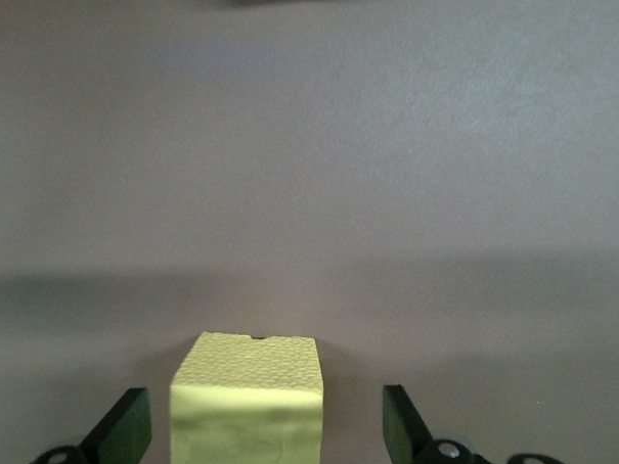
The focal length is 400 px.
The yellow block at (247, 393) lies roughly 2 centimeters from the fingertips.
